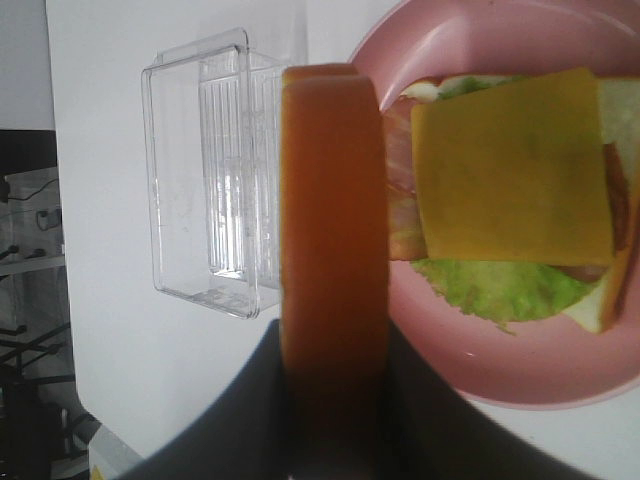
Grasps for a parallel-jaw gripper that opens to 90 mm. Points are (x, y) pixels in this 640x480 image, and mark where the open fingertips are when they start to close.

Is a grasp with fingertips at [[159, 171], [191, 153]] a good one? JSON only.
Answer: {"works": true}

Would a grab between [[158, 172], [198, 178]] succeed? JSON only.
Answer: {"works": true}

